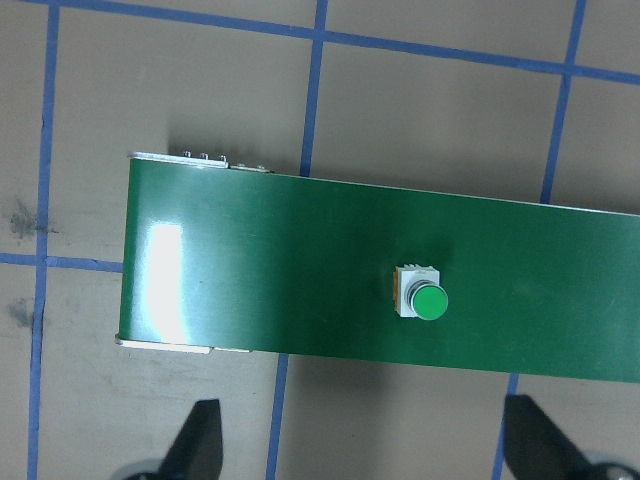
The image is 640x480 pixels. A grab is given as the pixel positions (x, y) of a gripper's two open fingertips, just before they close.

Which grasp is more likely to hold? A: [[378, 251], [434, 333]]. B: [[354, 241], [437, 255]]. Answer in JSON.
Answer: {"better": "A", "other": "slips"}

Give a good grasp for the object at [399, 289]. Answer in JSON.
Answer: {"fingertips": [[383, 289], [448, 286]]}

